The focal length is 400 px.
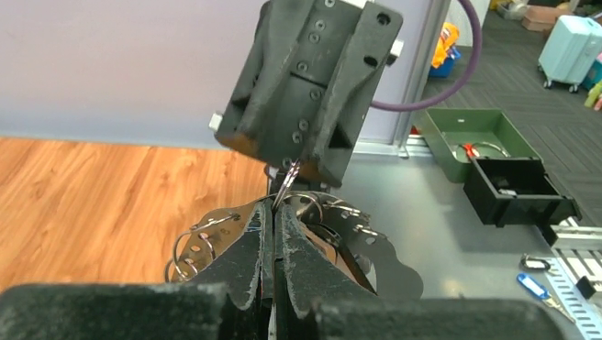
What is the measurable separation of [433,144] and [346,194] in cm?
26.5

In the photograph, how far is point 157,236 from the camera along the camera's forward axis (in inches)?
25.82

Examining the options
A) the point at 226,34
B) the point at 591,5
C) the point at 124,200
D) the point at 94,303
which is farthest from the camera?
the point at 591,5

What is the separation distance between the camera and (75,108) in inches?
33.88

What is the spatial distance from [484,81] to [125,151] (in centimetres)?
321.3

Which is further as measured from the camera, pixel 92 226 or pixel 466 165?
pixel 466 165

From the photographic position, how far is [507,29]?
14.536 feet

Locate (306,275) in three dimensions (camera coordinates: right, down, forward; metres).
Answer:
(0.001, 0.022, 0.083)

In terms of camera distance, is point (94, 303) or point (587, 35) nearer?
point (94, 303)

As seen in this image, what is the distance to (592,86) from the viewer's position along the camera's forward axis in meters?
3.276

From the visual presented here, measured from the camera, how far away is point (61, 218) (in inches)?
26.11

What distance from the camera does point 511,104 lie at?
305.8 centimetres

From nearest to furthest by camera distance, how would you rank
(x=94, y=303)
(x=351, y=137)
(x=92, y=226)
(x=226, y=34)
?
(x=94, y=303) → (x=351, y=137) → (x=92, y=226) → (x=226, y=34)

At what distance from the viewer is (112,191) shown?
728 mm

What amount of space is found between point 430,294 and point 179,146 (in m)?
0.627

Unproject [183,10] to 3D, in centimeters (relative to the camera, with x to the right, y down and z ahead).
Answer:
(-22.5, -30.6, 74.1)

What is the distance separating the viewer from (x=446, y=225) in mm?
748

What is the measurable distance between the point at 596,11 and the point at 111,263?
5.080 meters

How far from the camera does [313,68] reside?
8.46 inches

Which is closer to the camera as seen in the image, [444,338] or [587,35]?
[444,338]

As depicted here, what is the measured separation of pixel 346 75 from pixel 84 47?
0.774 meters

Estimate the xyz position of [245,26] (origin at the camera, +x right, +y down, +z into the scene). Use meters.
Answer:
(-0.109, -0.282, 0.766)

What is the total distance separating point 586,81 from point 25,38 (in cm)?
388.6
